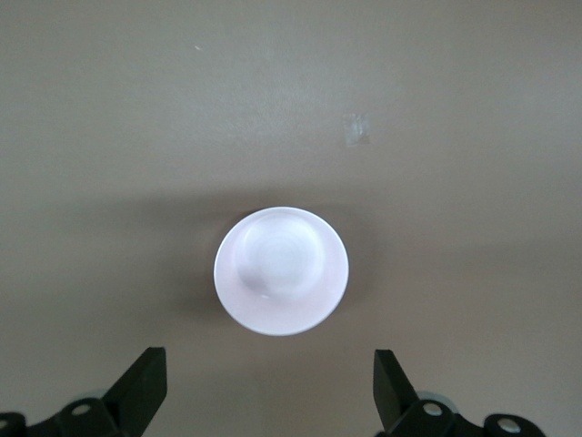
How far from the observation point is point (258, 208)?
0.342 meters

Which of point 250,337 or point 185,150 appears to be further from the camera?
point 250,337

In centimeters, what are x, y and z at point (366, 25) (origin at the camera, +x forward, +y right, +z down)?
(31.9, 6.6, -17.9)

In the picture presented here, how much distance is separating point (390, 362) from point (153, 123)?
0.281 metres

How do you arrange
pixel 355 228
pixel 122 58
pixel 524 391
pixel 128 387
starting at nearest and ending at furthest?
pixel 128 387
pixel 122 58
pixel 355 228
pixel 524 391

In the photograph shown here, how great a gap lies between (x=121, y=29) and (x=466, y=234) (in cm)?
38.3

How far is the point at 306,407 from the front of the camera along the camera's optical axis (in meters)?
0.394

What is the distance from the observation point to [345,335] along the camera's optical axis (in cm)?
38.2

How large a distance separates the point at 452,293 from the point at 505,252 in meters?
0.073

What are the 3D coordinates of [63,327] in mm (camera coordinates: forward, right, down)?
(341, -225, 102)

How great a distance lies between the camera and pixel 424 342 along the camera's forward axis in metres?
0.396

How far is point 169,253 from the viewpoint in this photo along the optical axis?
1.114 feet

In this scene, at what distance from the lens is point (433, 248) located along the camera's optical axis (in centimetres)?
37.4

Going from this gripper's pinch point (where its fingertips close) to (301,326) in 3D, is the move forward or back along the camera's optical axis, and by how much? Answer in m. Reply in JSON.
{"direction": "forward", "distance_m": 0.175}

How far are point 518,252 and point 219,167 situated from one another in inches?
13.18

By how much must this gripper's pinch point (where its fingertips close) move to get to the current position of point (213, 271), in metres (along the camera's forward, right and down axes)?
(0.185, -0.070, -0.013)

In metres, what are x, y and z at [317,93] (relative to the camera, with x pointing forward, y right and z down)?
(0.326, 0.022, -0.120)

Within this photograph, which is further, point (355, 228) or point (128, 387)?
point (355, 228)

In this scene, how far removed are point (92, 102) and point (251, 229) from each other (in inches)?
7.03

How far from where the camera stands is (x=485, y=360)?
16.19 inches

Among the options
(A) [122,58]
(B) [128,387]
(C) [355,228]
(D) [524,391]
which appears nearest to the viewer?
(B) [128,387]

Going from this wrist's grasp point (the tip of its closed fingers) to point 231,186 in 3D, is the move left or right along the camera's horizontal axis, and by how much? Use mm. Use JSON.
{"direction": "left", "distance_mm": 49}

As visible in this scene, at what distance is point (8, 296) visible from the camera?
0.328 m

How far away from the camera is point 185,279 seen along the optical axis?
0.347 metres

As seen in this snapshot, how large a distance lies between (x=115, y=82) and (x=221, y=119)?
0.309 ft

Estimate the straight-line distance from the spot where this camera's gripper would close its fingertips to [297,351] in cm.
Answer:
22.8

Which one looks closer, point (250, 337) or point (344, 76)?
point (344, 76)
